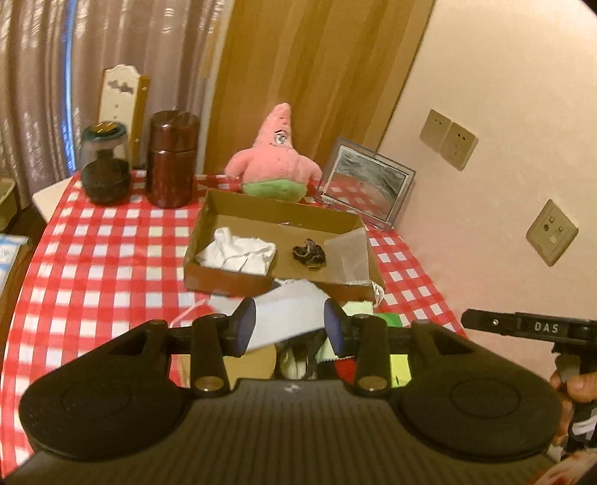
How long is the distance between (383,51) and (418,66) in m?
0.12

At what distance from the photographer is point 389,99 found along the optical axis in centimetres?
69.8

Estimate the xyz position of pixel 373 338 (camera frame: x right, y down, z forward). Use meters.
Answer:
(0.027, 0.033, 0.083)

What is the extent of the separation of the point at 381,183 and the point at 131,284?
60.2 centimetres

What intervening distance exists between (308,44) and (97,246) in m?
0.63

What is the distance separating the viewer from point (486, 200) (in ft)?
1.54

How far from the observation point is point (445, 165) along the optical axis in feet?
1.88

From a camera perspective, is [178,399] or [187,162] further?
[187,162]

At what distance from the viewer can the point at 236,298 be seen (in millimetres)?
448

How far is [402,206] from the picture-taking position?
2.369ft

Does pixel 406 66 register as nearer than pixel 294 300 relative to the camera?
No

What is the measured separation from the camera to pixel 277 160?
0.59 m

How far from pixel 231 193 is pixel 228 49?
336 millimetres

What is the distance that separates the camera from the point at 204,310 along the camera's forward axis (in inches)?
16.44

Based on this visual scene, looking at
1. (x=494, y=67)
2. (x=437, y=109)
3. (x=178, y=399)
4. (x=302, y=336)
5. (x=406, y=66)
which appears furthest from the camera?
(x=406, y=66)

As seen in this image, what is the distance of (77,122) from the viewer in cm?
112.0

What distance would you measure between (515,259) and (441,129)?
1.154 ft

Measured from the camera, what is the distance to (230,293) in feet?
1.45

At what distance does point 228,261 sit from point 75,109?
1453 millimetres

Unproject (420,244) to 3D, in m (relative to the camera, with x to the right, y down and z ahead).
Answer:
(0.331, 0.020, 0.657)

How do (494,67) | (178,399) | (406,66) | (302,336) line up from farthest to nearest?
(406,66)
(494,67)
(302,336)
(178,399)

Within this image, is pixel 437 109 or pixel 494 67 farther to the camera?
pixel 437 109

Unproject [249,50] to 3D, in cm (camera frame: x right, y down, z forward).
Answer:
(-9.4, -42.1, 52.5)
